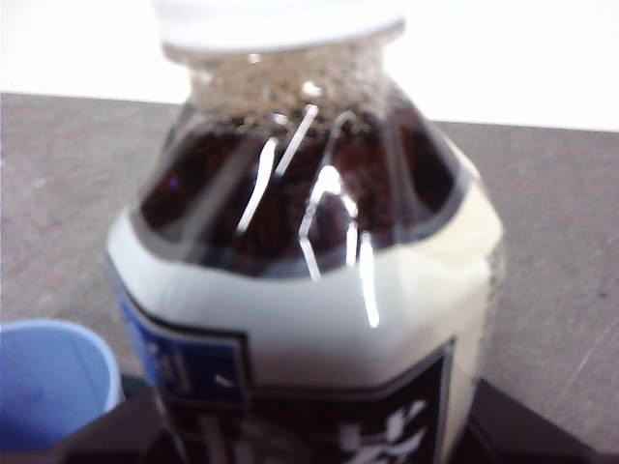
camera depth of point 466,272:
22 cm
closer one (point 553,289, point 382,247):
point 382,247
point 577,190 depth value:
41 cm
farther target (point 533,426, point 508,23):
point 508,23
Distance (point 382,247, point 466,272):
5 cm
